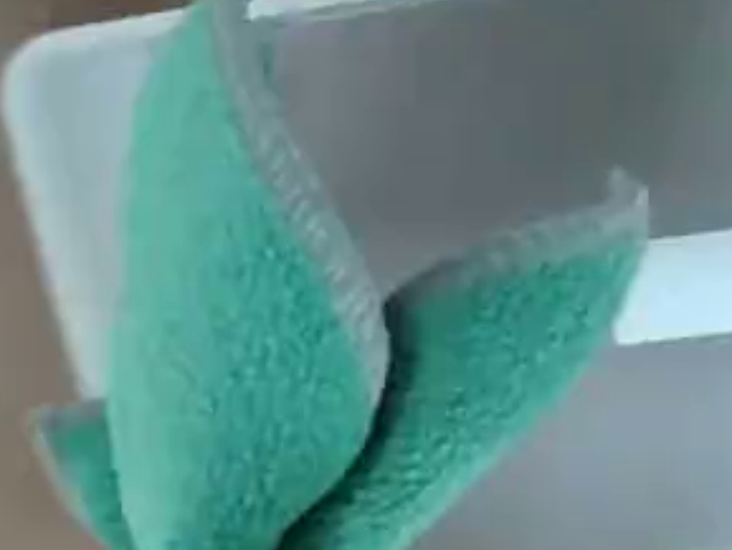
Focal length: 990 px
Is the green cloth seen at (279,416) nearer the camera than the spot at (553,130) is? Return a boolean. Answer: True
Along the viewing direction, how far away is the spot at (348,196) (cm)? Round it. Leave out the unit. Answer: 31
The spot at (431,538): less than 20 centimetres from camera? Return a boolean. Answer: False
From the spot at (659,269), how far is the green cloth seen at (279,416) (cm)? Round it. Leave out the unit. Answer: 22
please estimate depth for the spot at (730,475)
[cm] Round it. Leave out the unit. Answer: 35
For this image, determine the depth of the spot at (138,183). [cm] Round it. Leave out the unit. Answer: 14
Can you tell how far the spot at (659,269) is from the camera (cm)? Round it. Leave out the unit. Answer: 32
Checking: how far is the spot at (335,338) from my camera right now (cm)? Round it. Leave out the unit. Answer: 12
